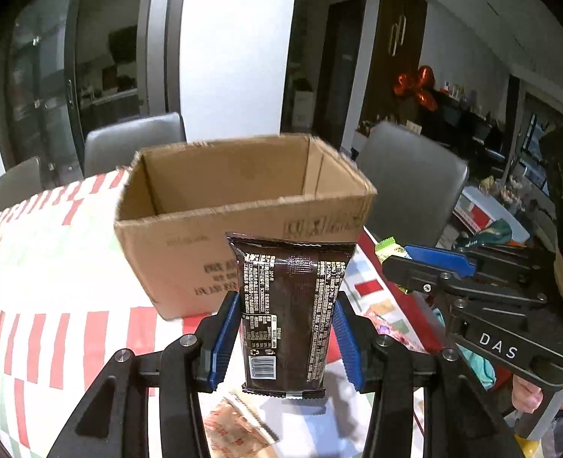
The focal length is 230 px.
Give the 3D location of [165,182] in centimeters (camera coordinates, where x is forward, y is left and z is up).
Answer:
(27.5, 15.2, 6.2)

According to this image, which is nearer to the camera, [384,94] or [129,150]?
[129,150]

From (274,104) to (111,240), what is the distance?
3.984ft

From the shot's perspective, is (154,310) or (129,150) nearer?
(154,310)

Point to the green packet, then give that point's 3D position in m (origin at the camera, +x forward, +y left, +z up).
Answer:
[390, 249], at (0.159, -0.081, -0.014)

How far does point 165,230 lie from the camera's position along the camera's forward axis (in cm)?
15.8

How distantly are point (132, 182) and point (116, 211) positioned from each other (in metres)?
0.062

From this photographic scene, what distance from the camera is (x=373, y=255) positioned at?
0.356 metres

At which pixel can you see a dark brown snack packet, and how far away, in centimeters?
(290, 314), 11.1 centimeters

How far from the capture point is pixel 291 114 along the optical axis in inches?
127.45

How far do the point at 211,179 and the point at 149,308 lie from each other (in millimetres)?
190

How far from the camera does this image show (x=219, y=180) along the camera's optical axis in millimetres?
302

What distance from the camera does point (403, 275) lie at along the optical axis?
0.134 meters

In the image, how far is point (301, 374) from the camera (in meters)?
0.120

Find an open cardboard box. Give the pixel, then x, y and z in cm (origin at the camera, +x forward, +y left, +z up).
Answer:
[198,241], at (17.5, 6.6, -1.0)

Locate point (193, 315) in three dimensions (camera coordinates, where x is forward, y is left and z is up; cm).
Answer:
(24.8, 10.6, -10.2)

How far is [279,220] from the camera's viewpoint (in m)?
0.188

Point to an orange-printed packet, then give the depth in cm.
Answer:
[236,431], 14.2 cm

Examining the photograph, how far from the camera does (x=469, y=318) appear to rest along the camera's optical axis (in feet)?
0.231

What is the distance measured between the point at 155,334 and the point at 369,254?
333mm
